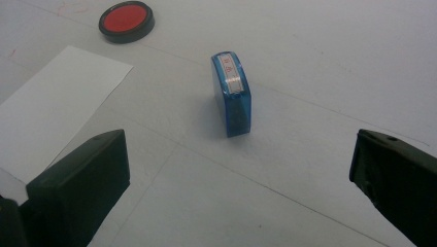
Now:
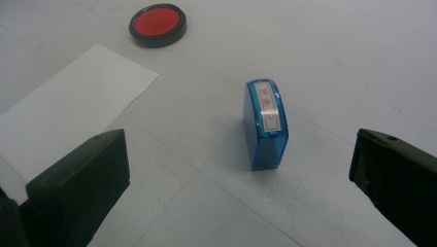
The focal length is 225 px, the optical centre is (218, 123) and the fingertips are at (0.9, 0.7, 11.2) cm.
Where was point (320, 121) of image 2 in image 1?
[283, 88]
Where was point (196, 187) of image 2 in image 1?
[179, 158]
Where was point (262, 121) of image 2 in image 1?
[227, 87]
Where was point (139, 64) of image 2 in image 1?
[113, 59]
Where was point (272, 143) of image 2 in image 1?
[238, 103]
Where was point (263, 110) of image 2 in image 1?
[227, 78]
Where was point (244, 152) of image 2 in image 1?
[219, 123]
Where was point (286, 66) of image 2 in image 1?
[248, 45]
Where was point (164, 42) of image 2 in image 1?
[134, 36]
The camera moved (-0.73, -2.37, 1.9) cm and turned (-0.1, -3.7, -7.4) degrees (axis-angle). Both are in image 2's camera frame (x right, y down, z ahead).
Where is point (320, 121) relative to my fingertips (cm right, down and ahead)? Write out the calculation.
Same point in image 1: (283, 88)
Lens distortion: small
With the camera's turn undone = (283, 88) rotated by (0.1, 3.7, 7.4) degrees = (303, 97)
Disparity in y = 97 - 121 = -24 px
Pixels from centre = 97 - 123 = -26 px
Depth = (focal length * move down - pixels from centre * move ahead) / disparity = (225 * (-2.37) - (-26) * 1.9) / (-24) = (-533.25 - (-49.4)) / (-24) = -483.85 / (-24) = 20.2 cm
Right of the camera = (x - centre x) * depth / focal length = (320 - 218) * 20.2 / 225 = 9.2 cm
Down from the camera = (y - centre y) * depth / focal length = (121 - 123) * 20.2 / 225 = -0.2 cm
Offset = (right, down, depth) - fingertips = (9.2, -0.2, 20.2) - (0.9, 0.7, 11.2) = (8.3, -0.9, 9.0) cm
Would the fingertips close on that exact spot? no
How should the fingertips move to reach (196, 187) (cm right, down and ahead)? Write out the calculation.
Same point in image 1: (179, 158)
Lens distortion: small
With the camera's turn undone = (179, 158) rotated by (0.1, 3.7, 7.4) degrees = (190, 153)
Disparity in y = 153 - 187 = -34 px
Pixels from centre = 153 - 123 = 30 px
Depth = (focal length * move down - pixels from centre * move ahead) / disparity = (225 * (-2.37) - 30 * 1.9) / (-34) = (-533.25 - 57) / (-34) = -590.25 / (-34) = 17.4 cm
Right of the camera = (x - centre x) * depth / focal length = (196 - 218) * 17.4 / 225 = -1.7 cm
Down from the camera = (y - centre y) * depth / focal length = (187 - 123) * 17.4 / 225 = 4.9 cm
Offset = (right, down, depth) - fingertips = (-1.7, 4.9, 17.4) - (0.9, 0.7, 11.2) = (-2.6, 4.2, 6.2) cm
Would the fingertips close on that exact spot? no
